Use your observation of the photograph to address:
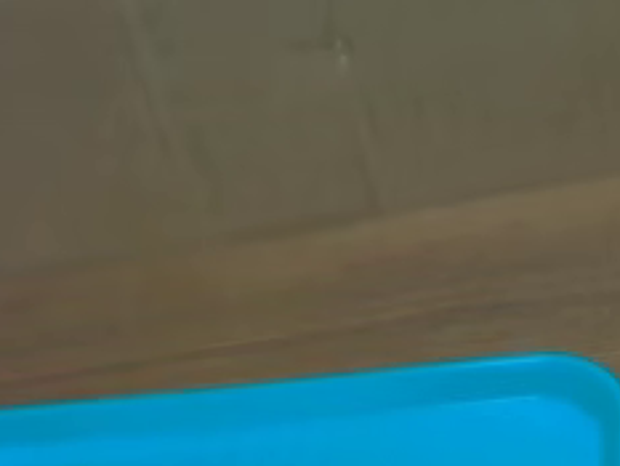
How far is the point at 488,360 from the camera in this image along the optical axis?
16.06 inches

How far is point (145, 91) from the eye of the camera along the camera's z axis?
682mm

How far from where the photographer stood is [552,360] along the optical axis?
39.1 centimetres

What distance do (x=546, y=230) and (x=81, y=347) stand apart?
0.312 m

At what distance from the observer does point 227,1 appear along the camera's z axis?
2.066 ft

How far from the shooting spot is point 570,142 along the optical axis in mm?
594

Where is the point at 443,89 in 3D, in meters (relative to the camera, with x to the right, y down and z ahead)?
(0.095, -0.102, 0.608)

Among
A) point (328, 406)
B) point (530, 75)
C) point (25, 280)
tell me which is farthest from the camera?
point (25, 280)

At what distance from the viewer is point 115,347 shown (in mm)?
594

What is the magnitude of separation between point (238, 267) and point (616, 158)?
282mm

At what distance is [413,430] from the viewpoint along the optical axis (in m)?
0.407

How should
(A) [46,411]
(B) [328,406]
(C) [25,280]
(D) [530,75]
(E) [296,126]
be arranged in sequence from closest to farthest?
(B) [328,406] < (A) [46,411] < (D) [530,75] < (E) [296,126] < (C) [25,280]

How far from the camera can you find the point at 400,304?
1.715 feet

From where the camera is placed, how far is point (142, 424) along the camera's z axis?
1.586ft

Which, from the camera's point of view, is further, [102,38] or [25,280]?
[25,280]

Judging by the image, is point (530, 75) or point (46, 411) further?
point (530, 75)

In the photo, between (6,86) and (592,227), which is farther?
(6,86)

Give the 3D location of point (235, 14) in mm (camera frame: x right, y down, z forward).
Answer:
(-48, -154, 633)

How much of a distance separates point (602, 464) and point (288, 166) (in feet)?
1.267

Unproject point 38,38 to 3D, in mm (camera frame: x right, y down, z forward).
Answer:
(-190, -142, 688)

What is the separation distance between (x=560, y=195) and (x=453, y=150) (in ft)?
0.284

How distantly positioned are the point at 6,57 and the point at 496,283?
16.32 inches

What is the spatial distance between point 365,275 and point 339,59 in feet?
0.521
